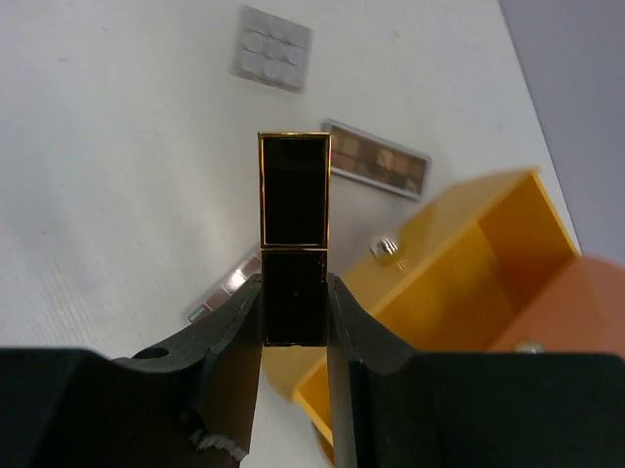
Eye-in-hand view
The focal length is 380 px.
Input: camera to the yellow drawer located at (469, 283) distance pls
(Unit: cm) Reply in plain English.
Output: 36.6 cm or so.
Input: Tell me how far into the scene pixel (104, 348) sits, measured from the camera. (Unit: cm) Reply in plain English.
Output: 32.0 cm or so.
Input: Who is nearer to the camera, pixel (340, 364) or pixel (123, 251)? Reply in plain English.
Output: Pixel (340, 364) is in front.
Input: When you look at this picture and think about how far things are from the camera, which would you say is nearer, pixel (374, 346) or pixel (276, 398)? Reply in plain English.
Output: Pixel (374, 346) is nearer the lens.
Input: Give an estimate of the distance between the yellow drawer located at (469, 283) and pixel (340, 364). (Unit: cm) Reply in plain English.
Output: Around 33.3 cm, point to point.
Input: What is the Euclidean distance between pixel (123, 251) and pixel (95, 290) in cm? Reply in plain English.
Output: I'd say 3.9 cm.
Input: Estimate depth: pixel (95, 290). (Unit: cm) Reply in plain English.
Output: I'd say 31.9 cm.
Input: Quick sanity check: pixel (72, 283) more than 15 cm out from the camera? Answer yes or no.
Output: yes
